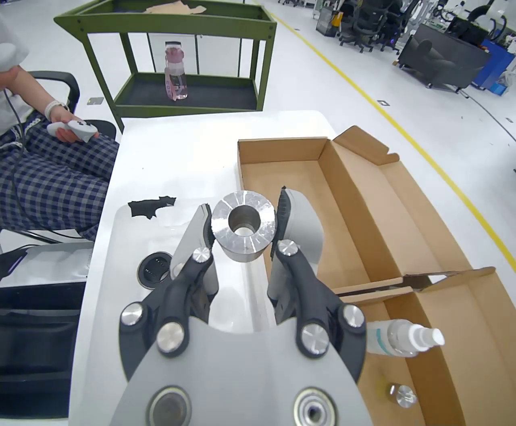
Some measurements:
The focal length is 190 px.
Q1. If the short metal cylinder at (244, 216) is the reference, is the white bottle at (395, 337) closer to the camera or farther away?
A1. Farther

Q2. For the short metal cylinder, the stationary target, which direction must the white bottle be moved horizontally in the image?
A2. Left

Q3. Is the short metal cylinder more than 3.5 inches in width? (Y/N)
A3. N

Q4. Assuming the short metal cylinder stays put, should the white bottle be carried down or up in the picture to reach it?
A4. Up

